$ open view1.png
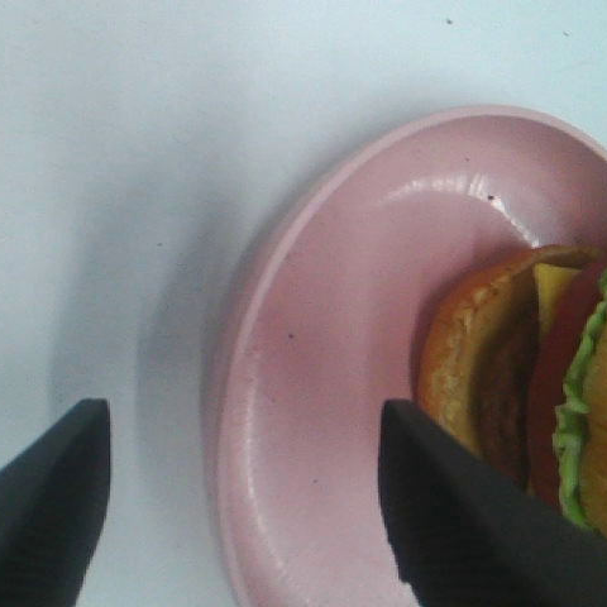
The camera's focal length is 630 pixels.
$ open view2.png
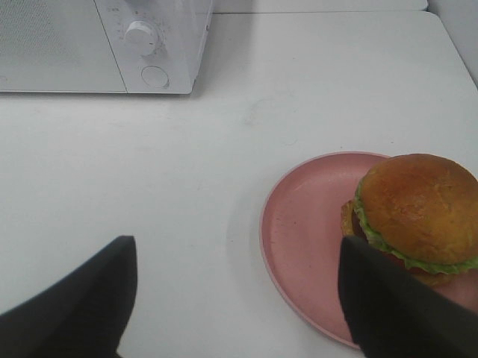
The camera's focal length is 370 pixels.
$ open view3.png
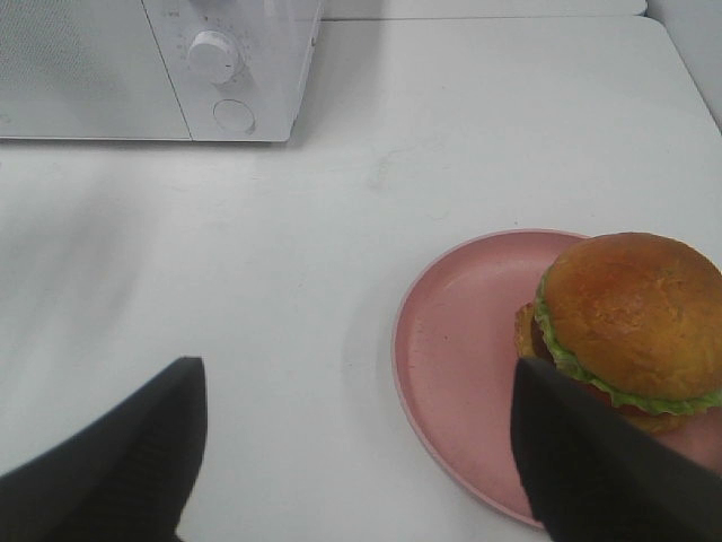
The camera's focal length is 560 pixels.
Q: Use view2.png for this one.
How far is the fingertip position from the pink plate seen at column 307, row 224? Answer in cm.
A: 28.3
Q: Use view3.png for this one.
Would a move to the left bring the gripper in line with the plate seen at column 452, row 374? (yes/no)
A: No
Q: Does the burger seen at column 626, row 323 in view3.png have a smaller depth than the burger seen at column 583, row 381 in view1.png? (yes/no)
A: No
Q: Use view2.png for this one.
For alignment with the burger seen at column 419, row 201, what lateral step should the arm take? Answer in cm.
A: right: 13.8
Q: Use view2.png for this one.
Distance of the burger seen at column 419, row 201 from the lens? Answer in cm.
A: 28.2
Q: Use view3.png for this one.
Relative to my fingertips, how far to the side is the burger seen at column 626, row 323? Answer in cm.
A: right: 13.4
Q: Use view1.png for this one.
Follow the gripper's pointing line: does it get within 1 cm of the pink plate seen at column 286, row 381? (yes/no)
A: No
